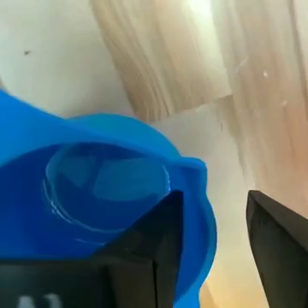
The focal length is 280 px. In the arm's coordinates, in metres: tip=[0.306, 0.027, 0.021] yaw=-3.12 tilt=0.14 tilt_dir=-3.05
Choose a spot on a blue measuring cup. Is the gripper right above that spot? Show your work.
Blue measuring cup: at (75, 205)
Spot straight below the gripper: (204, 174)
Offset right in the image ≈ -0.059 m
Offset up in the image ≈ -0.007 m
Image right, in the arm's axes = (cos(yaw), sin(yaw)) = (cos(-3.12), sin(-3.12)) = (-1.000, -0.022)
Image up, in the arm's axes = (-sin(yaw), cos(yaw)) = (0.022, -1.000)
Move = offset right · image right + offset up · image up = -0.059 · (-1.000, -0.022) + (-0.007) · (0.022, -1.000) = (0.059, 0.008) m
Goal = tip + move = (0.306, 0.027) + (0.059, 0.008) = (0.365, 0.035) m
Length of the move = √(0.059² + 0.008²) = 0.060 m
Lined up (within 0.02 m)? 0.060 ≥ 0.02, so no
